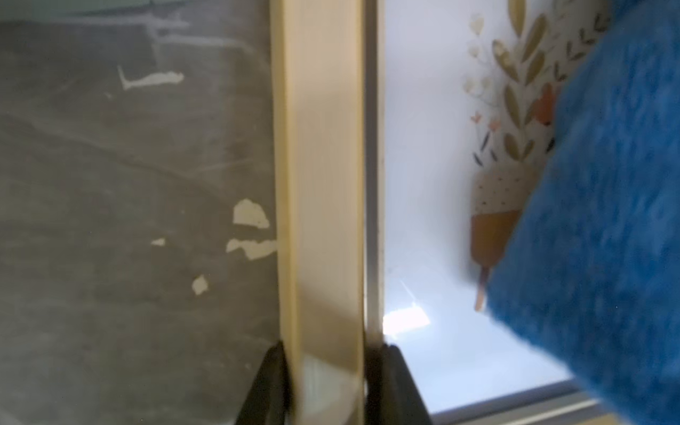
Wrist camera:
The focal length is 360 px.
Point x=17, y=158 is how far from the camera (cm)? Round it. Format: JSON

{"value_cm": 7}

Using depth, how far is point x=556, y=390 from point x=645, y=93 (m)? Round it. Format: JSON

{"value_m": 0.10}

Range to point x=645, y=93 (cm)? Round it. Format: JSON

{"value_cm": 8}

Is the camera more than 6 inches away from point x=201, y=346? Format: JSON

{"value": false}

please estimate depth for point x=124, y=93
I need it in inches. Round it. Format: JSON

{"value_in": 3}

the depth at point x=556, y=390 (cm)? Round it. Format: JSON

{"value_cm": 13}

